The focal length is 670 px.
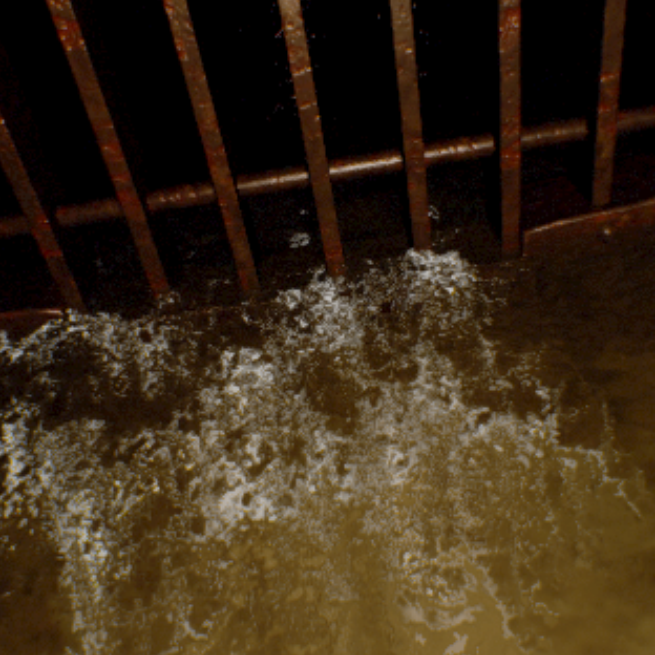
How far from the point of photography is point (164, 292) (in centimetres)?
230

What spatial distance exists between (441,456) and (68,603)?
1.02m

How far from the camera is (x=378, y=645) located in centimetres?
150

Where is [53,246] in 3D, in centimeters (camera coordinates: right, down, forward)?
(-89, -27, 217)

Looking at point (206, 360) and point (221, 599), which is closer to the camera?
point (221, 599)

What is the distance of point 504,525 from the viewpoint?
66.0 inches

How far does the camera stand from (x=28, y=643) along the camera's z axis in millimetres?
1638

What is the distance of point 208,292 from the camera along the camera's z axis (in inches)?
94.5

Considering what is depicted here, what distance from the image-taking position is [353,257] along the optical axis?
8.00ft

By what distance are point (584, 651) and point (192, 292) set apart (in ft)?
5.34

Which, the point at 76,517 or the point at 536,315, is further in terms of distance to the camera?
the point at 536,315

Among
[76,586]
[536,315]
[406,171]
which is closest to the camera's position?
[76,586]

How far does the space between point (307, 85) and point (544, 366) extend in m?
1.11

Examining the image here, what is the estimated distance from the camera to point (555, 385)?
201cm

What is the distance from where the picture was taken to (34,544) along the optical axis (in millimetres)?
1861

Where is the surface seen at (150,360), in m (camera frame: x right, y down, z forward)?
(-0.63, 0.11, 2.42)

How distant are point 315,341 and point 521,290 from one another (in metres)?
0.74

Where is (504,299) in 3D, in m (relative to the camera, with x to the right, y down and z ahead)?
(0.62, -0.11, 2.36)

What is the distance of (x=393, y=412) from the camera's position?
6.66 feet

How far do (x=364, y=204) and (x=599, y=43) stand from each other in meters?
1.37

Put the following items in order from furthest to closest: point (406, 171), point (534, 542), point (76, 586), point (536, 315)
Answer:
point (536, 315) → point (406, 171) → point (76, 586) → point (534, 542)

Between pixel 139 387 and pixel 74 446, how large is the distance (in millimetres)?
285

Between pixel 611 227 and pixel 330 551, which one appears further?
pixel 611 227
